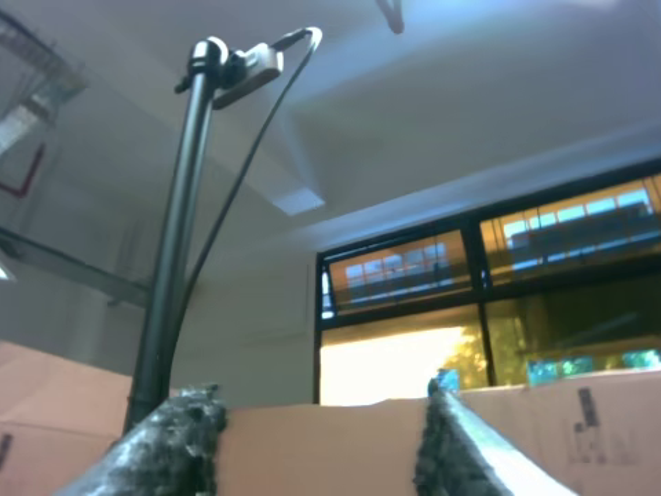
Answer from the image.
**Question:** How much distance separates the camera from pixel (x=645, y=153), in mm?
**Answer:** ~2690 millimetres

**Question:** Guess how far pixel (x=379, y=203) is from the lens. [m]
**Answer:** ~3.190 metres

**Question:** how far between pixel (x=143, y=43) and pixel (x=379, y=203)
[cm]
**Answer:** ~176.2 centimetres

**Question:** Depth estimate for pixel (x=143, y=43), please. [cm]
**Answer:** ~224.6 centimetres

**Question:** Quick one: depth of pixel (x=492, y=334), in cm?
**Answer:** ~292.1 centimetres

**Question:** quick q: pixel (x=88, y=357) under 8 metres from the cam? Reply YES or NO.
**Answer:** YES

